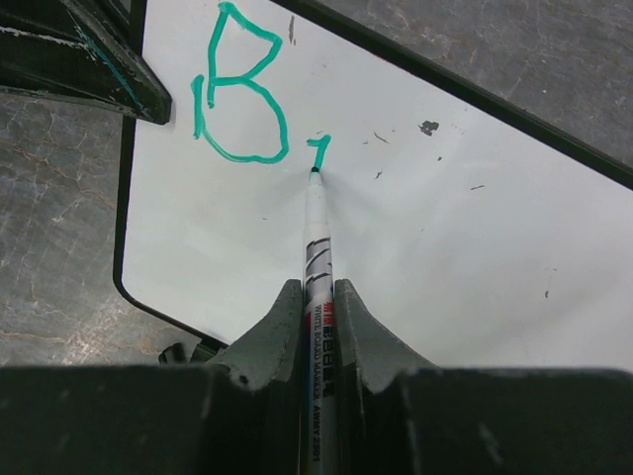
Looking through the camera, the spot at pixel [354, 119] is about 16cm away.
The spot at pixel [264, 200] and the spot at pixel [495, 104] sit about 10cm from each other.
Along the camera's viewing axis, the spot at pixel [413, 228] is 18cm out.
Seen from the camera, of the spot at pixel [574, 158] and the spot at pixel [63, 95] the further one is the spot at pixel [63, 95].
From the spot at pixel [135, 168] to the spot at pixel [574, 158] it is 18cm.
